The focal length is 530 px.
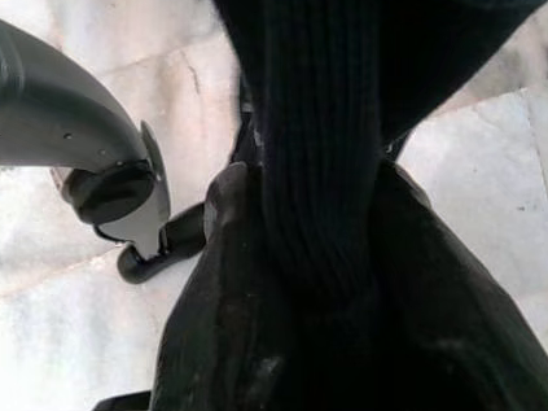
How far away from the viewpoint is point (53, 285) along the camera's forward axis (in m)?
0.79

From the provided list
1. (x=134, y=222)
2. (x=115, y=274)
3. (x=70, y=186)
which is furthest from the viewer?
(x=115, y=274)

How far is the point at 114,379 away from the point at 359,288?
765 mm

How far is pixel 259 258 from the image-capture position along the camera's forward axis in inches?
2.50

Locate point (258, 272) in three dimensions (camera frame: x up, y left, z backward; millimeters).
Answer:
(-8, 2, -62)

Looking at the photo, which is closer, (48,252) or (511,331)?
(511,331)

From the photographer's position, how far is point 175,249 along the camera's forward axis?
0.76 metres

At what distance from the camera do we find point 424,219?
0.07 meters

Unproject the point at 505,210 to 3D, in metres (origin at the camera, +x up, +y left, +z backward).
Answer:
(-0.007, -0.362, -0.838)

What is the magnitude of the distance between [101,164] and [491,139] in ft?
2.20

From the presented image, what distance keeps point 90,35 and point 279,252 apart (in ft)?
3.08

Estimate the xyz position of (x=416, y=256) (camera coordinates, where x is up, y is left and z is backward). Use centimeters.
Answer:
(-0.6, -1.7, -6.4)

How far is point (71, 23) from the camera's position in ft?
2.95

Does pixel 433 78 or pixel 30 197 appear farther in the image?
pixel 30 197

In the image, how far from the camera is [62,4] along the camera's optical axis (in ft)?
2.99

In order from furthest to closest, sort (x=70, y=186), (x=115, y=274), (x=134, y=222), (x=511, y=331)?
1. (x=115, y=274)
2. (x=134, y=222)
3. (x=70, y=186)
4. (x=511, y=331)

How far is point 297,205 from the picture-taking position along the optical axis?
0.06 meters

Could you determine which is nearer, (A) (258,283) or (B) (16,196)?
(A) (258,283)

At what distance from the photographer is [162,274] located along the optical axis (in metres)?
0.79

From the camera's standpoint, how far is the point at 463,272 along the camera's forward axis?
0.06 m

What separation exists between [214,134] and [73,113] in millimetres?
504
